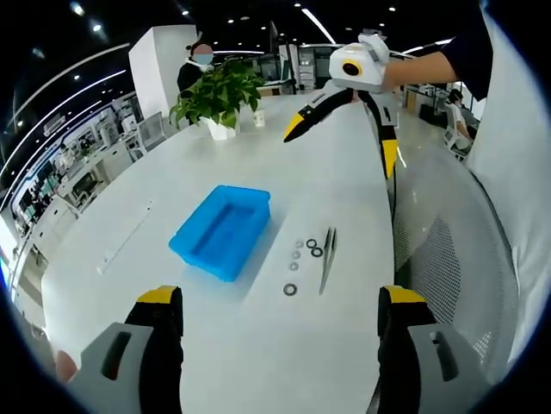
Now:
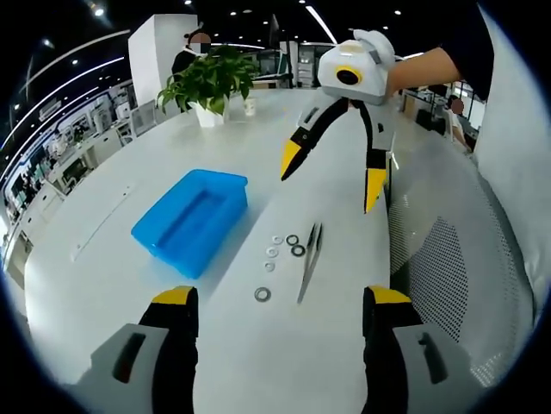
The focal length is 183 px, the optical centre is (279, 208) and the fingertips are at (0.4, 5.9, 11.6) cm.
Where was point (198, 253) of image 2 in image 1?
[233, 259]
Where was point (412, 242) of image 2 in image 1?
[413, 242]
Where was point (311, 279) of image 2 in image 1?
[329, 275]
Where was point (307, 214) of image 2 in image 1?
[322, 219]
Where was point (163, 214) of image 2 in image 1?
[195, 227]
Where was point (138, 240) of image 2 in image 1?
[175, 251]
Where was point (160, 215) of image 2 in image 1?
[193, 228]
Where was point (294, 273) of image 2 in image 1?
[314, 271]
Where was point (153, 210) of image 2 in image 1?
[187, 224]
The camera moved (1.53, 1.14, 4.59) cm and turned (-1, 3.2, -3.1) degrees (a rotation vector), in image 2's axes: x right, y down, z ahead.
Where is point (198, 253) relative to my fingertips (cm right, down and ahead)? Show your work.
Match in image 1: (233, 259)
Lens distortion: too large to triangulate
Depth ≈ 19.9 cm
Right of the camera ≈ -9.7 cm
Down from the camera ≈ 5.3 cm
Offset = (right, down, depth) - fingertips = (-9.7, 5.3, 19.9) - (0.4, 5.9, 11.6) = (-10.1, -0.6, 8.3) cm
Between the fingers? no
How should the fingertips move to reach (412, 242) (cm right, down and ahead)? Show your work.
Match in image 1: (413, 242)
Lens distortion: too large to triangulate
Depth ≈ 21.9 cm
Right of the camera ≈ 20.3 cm
Down from the camera ≈ 5.2 cm
Offset = (right, down, depth) - fingertips = (20.3, 5.2, 21.9) - (0.4, 5.9, 11.6) = (19.9, -0.7, 10.3) cm
Between the fingers? no
